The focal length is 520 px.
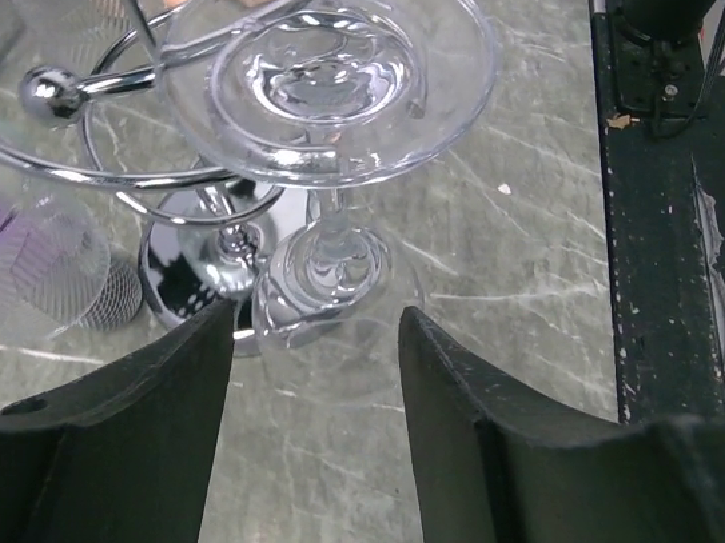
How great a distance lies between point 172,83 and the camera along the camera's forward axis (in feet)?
0.34

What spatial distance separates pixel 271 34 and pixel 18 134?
41.3 cm

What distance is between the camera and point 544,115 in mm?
425

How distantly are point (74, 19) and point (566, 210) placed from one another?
13.11 inches

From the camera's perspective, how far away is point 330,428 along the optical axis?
0.33m

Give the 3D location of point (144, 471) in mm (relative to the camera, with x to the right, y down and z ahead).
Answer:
(-35, 32, 83)

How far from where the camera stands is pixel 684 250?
1.229 ft

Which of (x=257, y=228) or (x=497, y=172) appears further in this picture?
(x=497, y=172)

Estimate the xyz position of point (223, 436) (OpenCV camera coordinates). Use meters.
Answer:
(-0.086, 0.103, 0.323)

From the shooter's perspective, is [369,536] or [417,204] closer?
[369,536]

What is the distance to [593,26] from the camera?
1.534ft

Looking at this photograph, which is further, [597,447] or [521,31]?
[521,31]

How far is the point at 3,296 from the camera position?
0.18 metres

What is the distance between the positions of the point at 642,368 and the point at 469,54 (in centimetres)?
30.2

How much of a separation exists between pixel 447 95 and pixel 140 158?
0.37 metres

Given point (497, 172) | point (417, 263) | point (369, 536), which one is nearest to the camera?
point (369, 536)

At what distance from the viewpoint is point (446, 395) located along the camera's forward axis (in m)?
0.09

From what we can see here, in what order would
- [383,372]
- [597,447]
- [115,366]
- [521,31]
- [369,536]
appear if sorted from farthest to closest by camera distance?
[521,31] > [383,372] > [369,536] > [115,366] > [597,447]

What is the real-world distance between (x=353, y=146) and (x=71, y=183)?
0.09 metres

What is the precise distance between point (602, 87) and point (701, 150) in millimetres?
90

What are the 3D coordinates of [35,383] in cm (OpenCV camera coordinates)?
(-21.6, 7.4, 33.4)

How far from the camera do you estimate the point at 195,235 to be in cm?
35.9

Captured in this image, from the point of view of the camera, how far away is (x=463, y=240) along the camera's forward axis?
1.243ft
